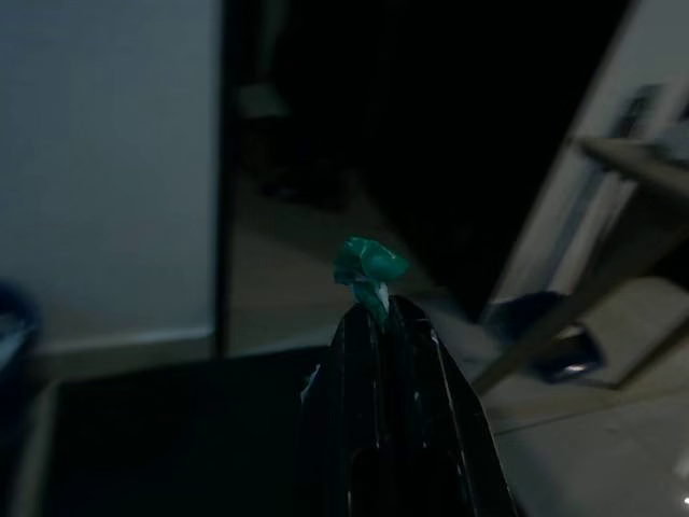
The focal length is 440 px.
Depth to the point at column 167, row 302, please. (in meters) Close to 0.889 meters.
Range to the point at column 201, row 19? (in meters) The depth is 0.639 meters.
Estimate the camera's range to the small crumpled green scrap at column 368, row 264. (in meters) The camera is 0.089 meters from the small crumpled green scrap at column 368, row 264.
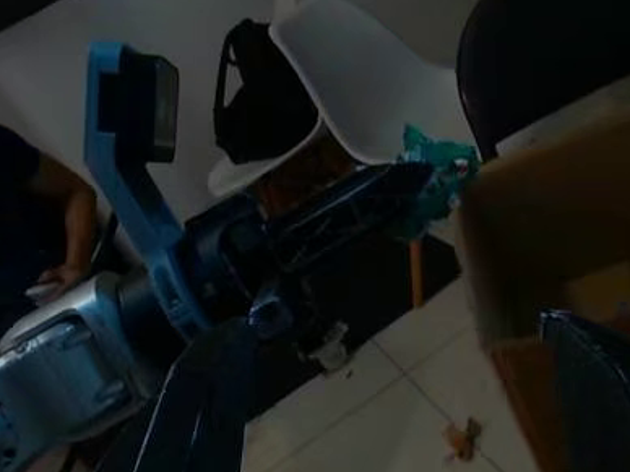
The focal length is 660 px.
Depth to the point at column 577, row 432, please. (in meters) Close to 0.095 meters.
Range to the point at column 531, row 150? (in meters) The depth is 0.656 meters.
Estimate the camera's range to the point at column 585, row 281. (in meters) The camera is 0.695 meters from the point at column 585, row 281.
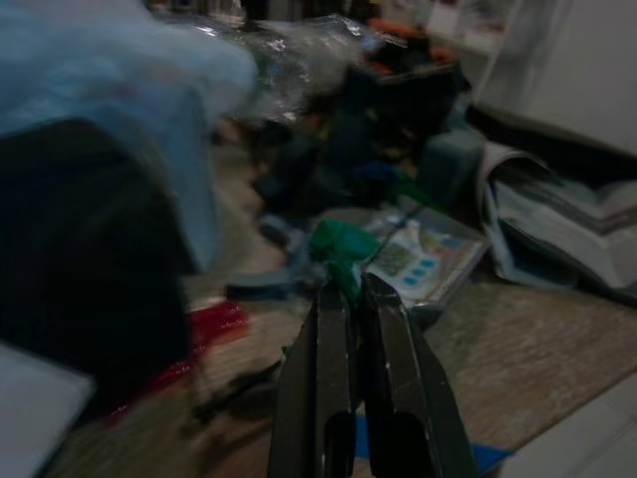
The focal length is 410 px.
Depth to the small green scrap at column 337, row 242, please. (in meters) Close to 0.112 meters.
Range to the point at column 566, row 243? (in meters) The depth is 0.261 meters.
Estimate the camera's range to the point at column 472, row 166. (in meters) The camera is 0.287 meters from the point at column 472, row 166.
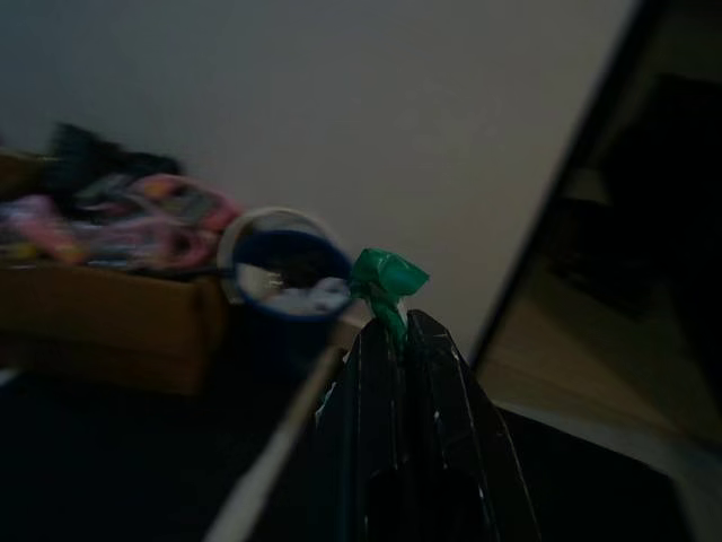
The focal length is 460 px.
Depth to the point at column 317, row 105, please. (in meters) Close to 0.936 meters.
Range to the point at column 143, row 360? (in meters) The depth is 0.893 meters.
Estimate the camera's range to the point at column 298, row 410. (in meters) The camera is 1.011 meters from the point at column 298, row 410.
